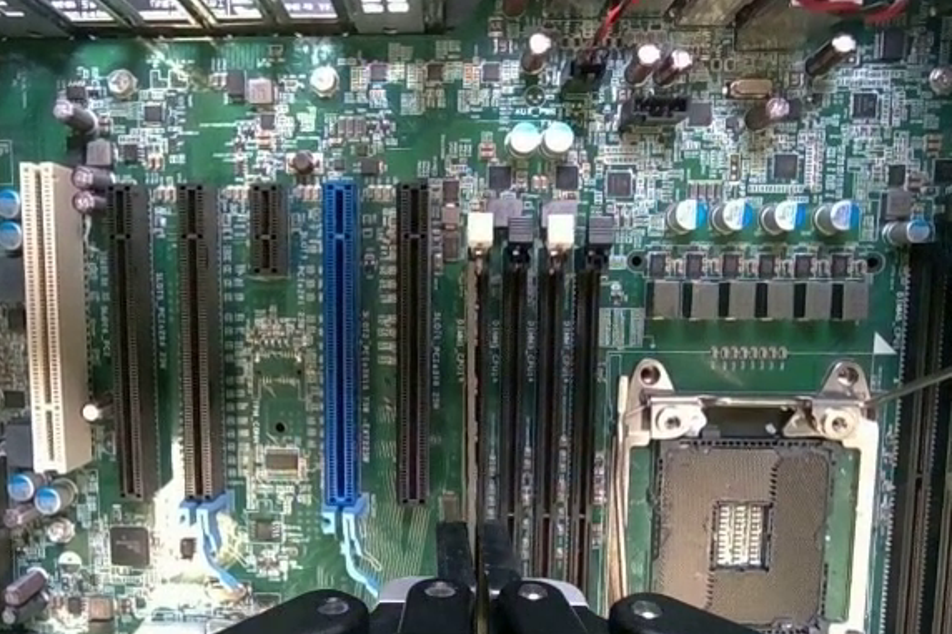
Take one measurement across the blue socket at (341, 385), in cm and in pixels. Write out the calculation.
Actual size ≈ 9.0 cm
Endpoints: (340, 180), (343, 508)
Size in the image = √((343 - 340)² + (508 - 180)²) = 328 px
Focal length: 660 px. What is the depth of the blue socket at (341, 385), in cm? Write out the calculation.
Distance from the camera = focal length × actual size / size in the image = 660 × 9.0 / 328 = 18.1 cm
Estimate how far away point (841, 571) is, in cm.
19.0
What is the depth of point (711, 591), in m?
0.190
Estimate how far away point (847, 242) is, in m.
0.181
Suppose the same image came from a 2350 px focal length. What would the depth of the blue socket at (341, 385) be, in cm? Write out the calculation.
Distance from the camera = focal length × actual size / size in the image = 2350 × 9.0 / 328 = 64.5 cm
